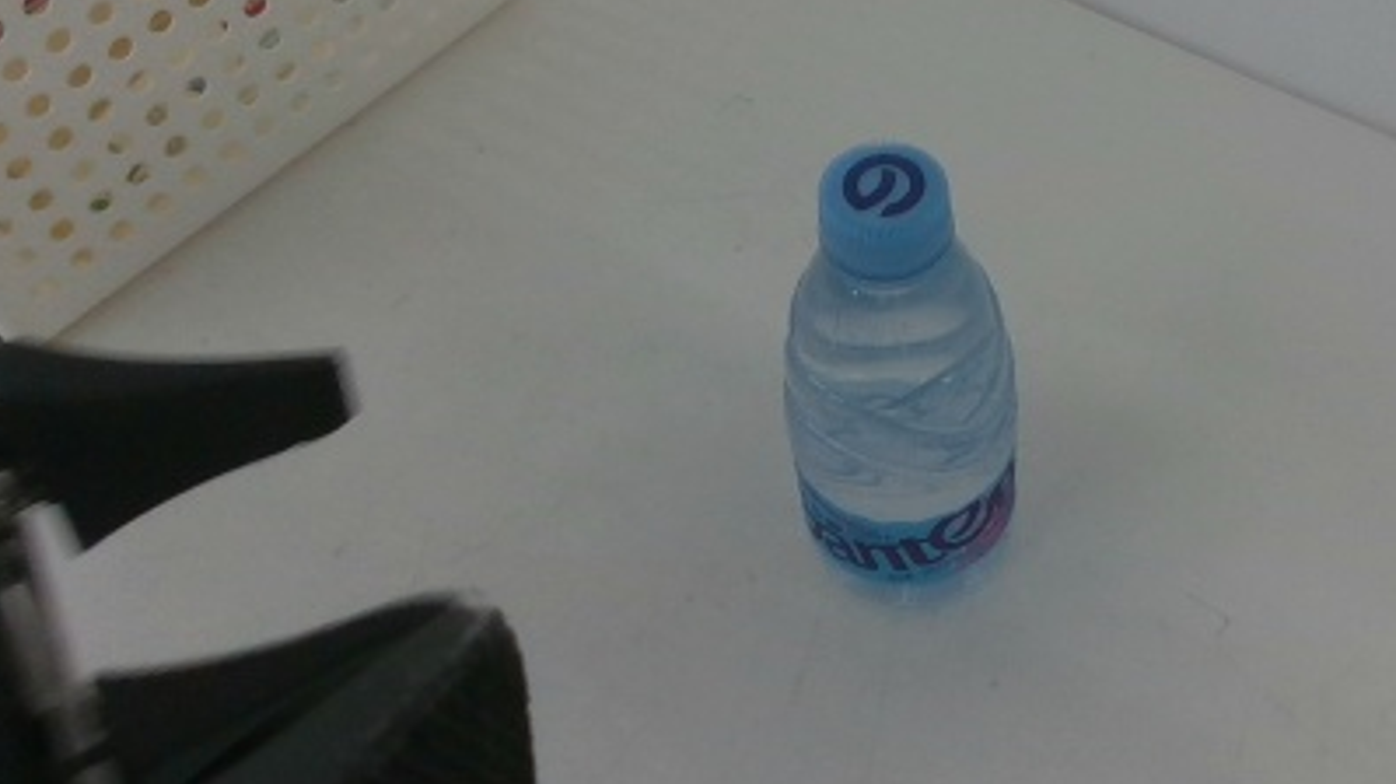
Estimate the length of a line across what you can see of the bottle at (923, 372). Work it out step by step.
Real size ≈ 6.1 cm
Endpoints: (788, 372), (1012, 372)
Size in the image = 1012 - 788 = 224 px
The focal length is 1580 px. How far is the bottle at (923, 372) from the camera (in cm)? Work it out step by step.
Depth = focal length * real size / size in the image = 1580 * 6.1 / 224 = 43.0 cm
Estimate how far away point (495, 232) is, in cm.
59.0
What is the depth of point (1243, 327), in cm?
56.3
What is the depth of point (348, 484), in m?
0.524
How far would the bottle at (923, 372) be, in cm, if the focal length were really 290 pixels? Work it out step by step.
Depth = focal length * real size / size in the image = 290 * 6.1 / 224 = 7.9 cm
